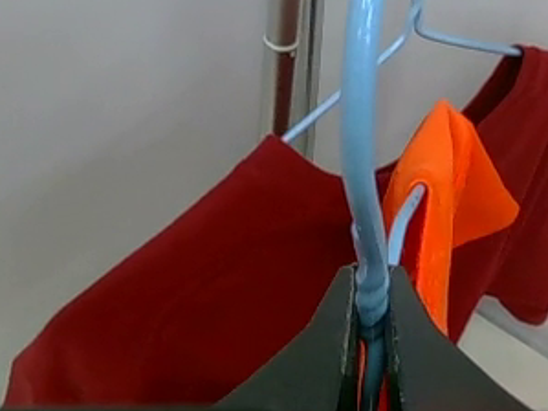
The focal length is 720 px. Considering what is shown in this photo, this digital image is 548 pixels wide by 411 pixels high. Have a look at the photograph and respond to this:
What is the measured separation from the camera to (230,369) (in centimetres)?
37.8

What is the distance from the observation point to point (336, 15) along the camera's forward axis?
2.239 ft

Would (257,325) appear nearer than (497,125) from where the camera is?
Yes

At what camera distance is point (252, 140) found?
76.7 centimetres

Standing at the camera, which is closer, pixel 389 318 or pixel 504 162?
pixel 389 318

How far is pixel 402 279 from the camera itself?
0.131 meters

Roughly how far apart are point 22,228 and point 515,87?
38.1cm

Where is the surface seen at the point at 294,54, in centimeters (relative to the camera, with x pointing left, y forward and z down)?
(-1.3, 45.4, -9.6)

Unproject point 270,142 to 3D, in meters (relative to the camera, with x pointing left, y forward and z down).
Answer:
(0.001, 0.329, -0.029)

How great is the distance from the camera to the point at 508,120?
438mm

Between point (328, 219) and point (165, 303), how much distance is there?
0.292 feet

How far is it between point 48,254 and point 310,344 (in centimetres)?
55.0

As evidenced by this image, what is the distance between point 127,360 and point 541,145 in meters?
0.326

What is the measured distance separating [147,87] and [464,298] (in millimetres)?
303

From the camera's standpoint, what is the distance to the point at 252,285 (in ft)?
1.202

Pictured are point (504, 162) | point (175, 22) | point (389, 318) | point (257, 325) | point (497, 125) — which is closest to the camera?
point (389, 318)

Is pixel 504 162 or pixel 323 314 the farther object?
pixel 504 162

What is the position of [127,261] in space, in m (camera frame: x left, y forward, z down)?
(0.062, 0.323, 0.024)

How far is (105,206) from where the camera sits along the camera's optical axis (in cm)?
64.1

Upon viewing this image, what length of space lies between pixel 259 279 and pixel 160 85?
29.1cm

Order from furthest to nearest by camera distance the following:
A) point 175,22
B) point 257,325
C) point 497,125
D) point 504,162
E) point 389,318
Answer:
point 175,22
point 504,162
point 497,125
point 257,325
point 389,318

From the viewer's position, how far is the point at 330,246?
37.8cm

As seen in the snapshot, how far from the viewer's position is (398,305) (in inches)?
4.55
